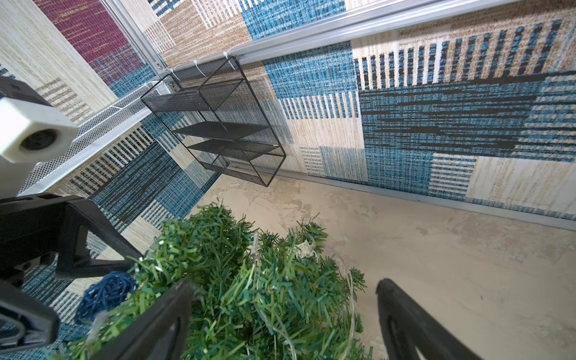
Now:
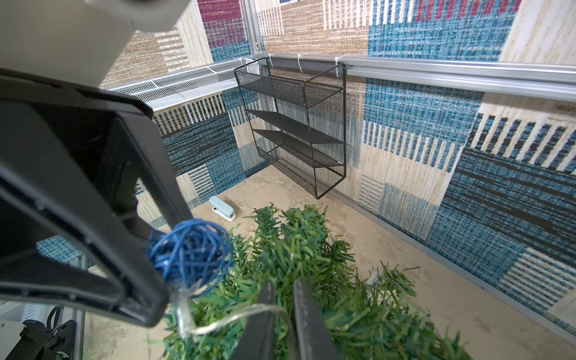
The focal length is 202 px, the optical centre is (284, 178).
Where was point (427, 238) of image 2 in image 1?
[368, 179]
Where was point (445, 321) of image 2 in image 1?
[394, 242]
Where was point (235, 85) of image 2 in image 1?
[149, 112]
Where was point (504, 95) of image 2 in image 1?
[363, 37]
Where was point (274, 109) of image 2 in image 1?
[202, 119]
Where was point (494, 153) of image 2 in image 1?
[379, 88]
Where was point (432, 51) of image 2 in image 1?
[298, 18]
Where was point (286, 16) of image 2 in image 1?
[170, 27]
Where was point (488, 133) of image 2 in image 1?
[368, 72]
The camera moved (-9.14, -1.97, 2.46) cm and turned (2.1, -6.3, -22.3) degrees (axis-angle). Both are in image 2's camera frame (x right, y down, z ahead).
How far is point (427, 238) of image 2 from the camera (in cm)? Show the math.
Match in image 1: (368, 179)
Lens distortion: small
Without the rotation = (368, 179) rotated by (-2.1, 6.3, 22.3) degrees = (387, 225)
Disparity in x = 387 - 427 = -40 px
Pixels from centre = 387 - 284 = 103 px
Depth = (focal length * move right - pixels from centre * move ahead) / disparity = (202 * (-9.14) - 103 * 2.46) / (-40) = (-1846.28 - 253.38) / (-40) = -2099.66 / (-40) = 52.5 cm
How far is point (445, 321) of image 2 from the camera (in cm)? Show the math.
Match in image 1: (394, 242)
Lens distortion: small, but non-square pixels can throw off triangulation
Depth ≈ 38.8 cm
